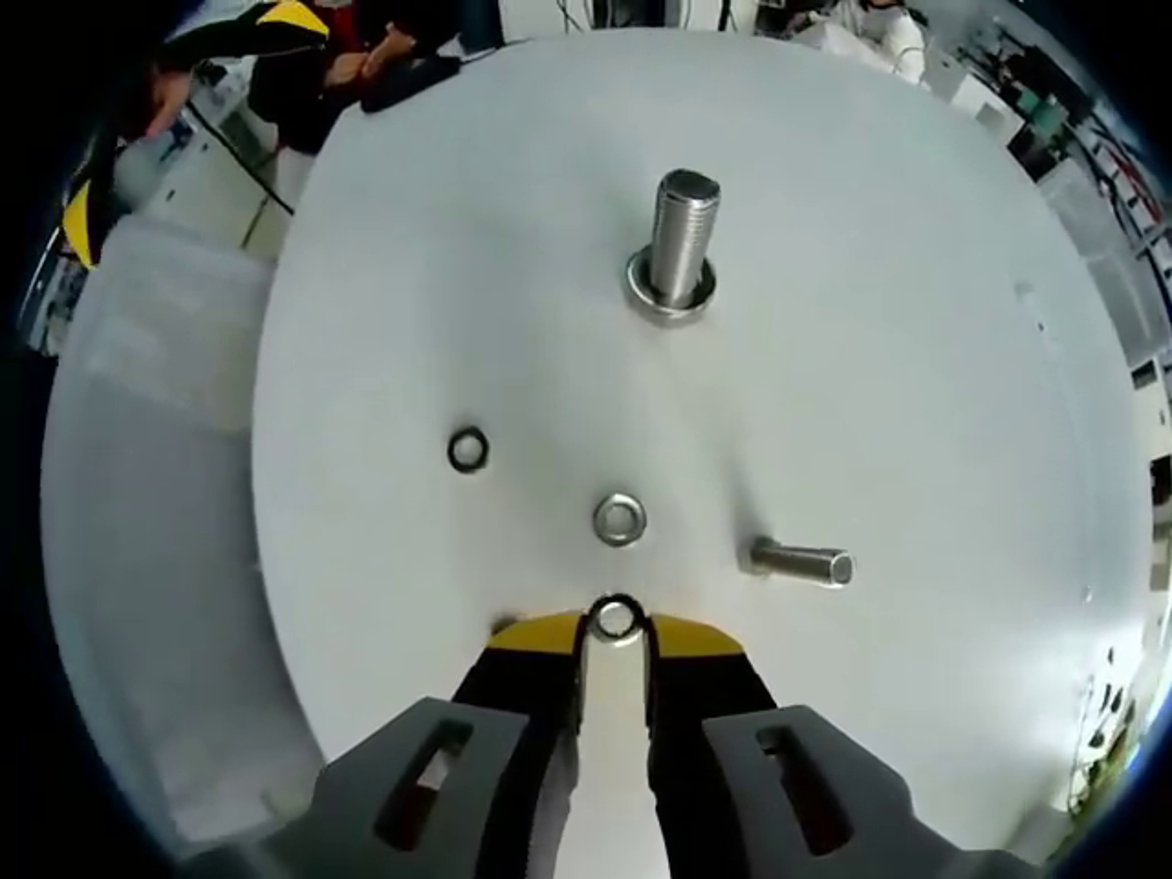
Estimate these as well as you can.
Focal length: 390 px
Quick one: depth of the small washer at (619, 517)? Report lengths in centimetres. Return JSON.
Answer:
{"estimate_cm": 14.0}
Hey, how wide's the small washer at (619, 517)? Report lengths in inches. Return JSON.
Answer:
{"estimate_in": 0.7}
